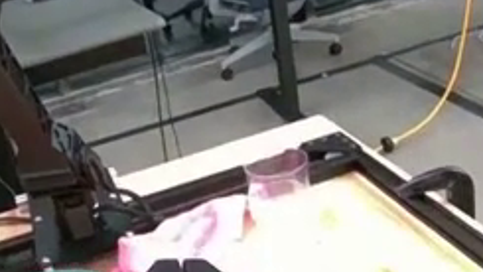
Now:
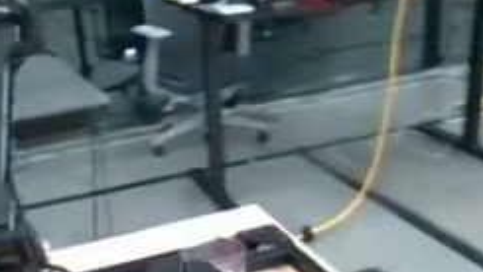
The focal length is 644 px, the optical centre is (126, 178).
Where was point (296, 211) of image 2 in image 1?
[374, 123]
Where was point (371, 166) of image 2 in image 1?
[454, 68]
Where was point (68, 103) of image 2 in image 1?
[122, 31]
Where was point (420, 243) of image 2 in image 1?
out of view
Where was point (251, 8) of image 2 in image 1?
out of view
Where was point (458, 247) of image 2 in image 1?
out of view
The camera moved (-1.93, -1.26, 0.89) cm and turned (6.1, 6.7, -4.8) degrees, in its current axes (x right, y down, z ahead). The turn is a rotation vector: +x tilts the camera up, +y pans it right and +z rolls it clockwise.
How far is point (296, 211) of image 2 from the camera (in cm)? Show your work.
In image 1: (374, 123)
Lens distortion: small
Corrected for the turn = (374, 123) rotated by (-6.1, -6.7, 4.8) degrees = (291, 209)
Shift in x = 291 − 296 = -5 px, too small to triangulate
Depth ≈ 303.3 cm
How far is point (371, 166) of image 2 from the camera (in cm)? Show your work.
In image 1: (454, 68)
Lens distortion: small
Corrected for the turn = (454, 68) rotated by (-6.1, -6.7, 4.8) degrees = (366, 164)
Shift in x = 366 − 371 = -5 px, too small to triangulate
Depth ≈ 343.4 cm
